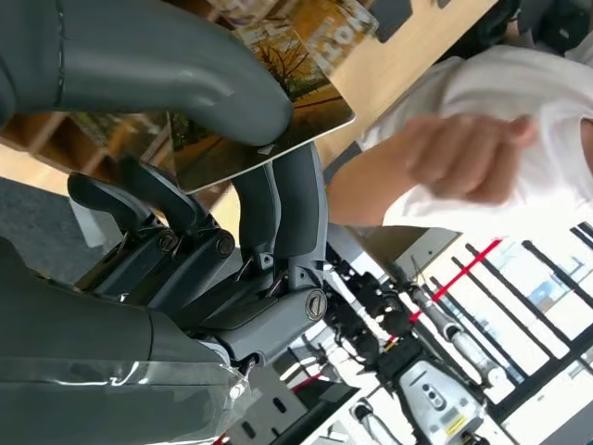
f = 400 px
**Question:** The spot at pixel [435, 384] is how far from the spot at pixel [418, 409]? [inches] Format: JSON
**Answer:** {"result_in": 6.2}

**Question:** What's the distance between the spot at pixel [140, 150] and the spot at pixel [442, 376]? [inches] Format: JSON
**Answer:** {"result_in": 85.8}

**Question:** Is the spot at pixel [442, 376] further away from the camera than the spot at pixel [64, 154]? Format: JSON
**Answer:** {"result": true}

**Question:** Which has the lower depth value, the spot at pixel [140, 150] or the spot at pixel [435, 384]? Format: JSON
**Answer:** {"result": "spot at pixel [140, 150]"}

